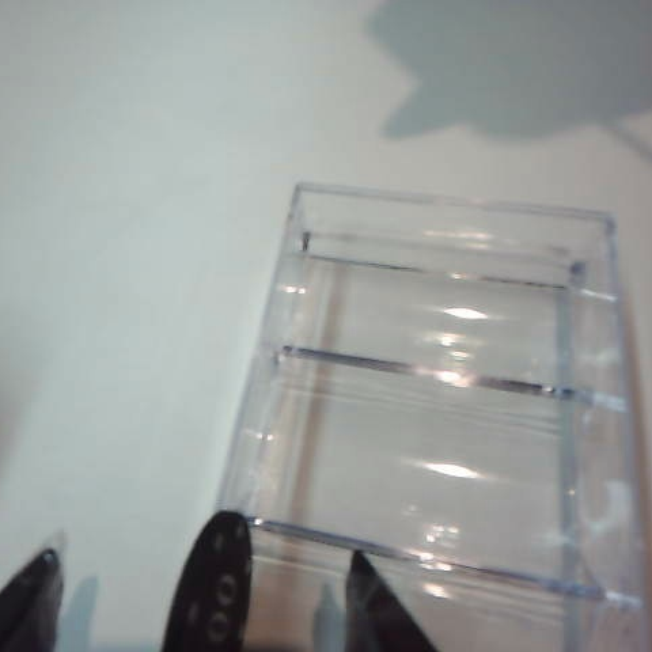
Select right or left: where is the box seen at x=453, y=408 relative to the chip seen at x=215, y=590 in the photo?
A) left
B) right
B
Which is it in the photo: is the chip seen at x=215, y=590 up or down from the box seen at x=453, y=408?
A) down
B) up
A
